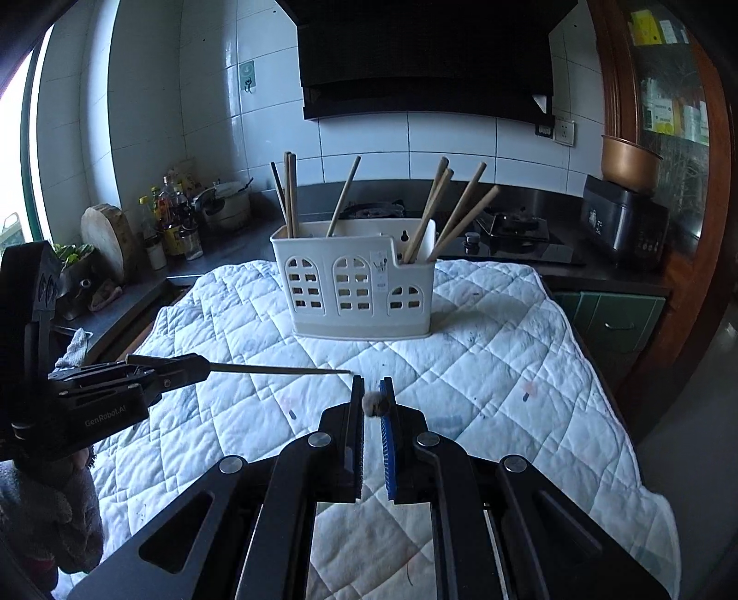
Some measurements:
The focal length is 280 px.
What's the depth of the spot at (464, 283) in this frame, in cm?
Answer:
It's about 47.9 cm away.
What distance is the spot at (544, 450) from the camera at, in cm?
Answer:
Close to 21.4 cm.
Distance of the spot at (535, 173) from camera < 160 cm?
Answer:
yes
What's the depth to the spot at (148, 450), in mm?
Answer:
I'd estimate 223 mm.
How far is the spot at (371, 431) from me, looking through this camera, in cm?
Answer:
Around 26.0 cm.
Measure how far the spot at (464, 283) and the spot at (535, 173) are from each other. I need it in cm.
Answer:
The distance is about 78.6 cm.
